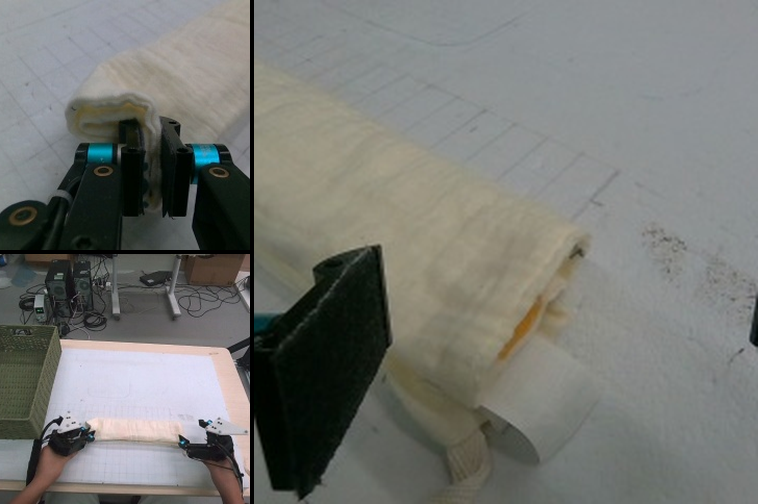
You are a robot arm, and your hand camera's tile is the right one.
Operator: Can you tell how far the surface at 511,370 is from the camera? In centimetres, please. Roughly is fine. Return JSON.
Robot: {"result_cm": 13}
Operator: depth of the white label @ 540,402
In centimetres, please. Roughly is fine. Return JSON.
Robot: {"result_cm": 13}
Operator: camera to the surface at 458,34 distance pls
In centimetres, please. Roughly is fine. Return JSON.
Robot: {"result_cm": 29}
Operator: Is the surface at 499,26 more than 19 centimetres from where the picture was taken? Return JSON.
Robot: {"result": true}
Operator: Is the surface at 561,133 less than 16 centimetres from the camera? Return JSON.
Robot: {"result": false}
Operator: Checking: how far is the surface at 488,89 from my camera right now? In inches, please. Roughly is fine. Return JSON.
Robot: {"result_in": 10}
